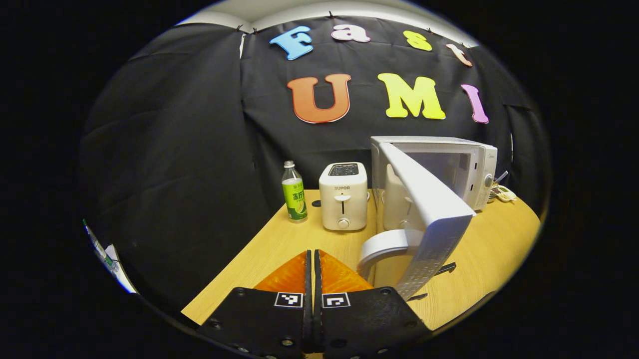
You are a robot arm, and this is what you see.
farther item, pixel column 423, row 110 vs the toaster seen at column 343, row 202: Pixel column 423, row 110.
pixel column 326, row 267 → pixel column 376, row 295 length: 2.1 inches.
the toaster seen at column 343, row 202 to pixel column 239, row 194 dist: 20.8 inches.
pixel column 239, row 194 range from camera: 26.8 inches.
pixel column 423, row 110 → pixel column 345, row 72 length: 17.5 inches.
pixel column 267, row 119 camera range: 26.6 inches.
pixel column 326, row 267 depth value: 4.2 inches.
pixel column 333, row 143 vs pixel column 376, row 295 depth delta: 25.2 inches.
